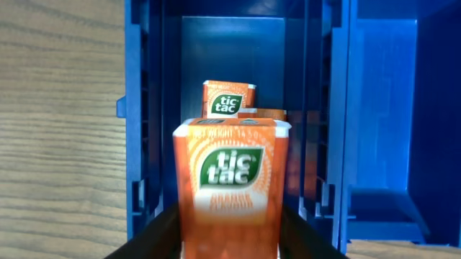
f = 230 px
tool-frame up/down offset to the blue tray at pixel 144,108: Up by 3.5 cm
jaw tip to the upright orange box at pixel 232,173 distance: 2.8 cm
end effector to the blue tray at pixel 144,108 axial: 3.0 cm
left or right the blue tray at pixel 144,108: Left
